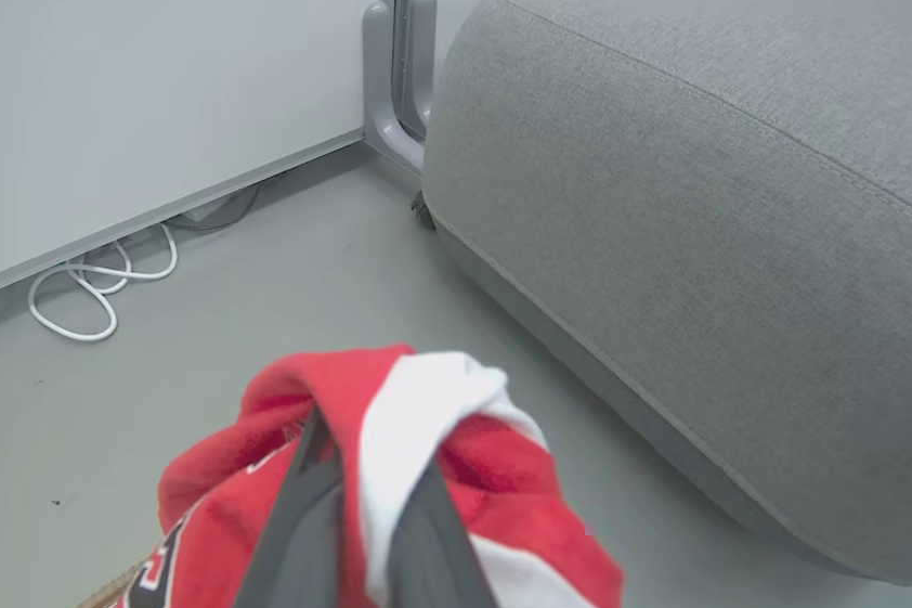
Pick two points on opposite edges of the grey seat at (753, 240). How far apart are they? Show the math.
Actual span ≈ 36.3 cm
Opposite edges: (737, 517), (767, 18)
Apparent span = sqrt((767 - 737)^2 + (517 - 18)^2) = 500 px
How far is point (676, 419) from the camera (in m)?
0.415
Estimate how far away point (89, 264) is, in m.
0.699
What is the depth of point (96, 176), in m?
0.588
